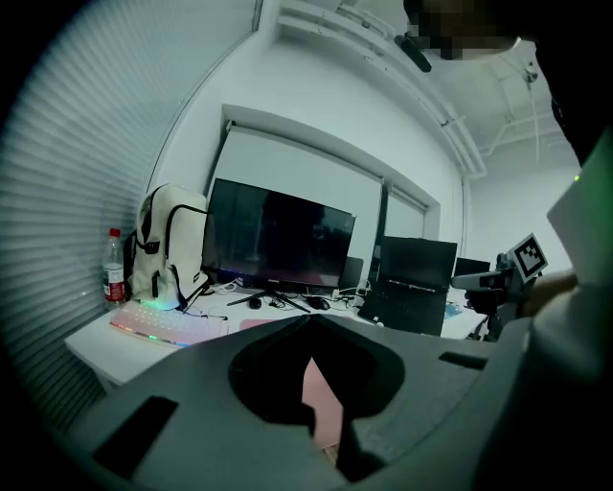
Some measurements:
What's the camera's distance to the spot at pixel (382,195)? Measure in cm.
124.1
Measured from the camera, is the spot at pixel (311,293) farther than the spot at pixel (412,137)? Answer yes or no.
no
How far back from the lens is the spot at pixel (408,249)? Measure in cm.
60.6
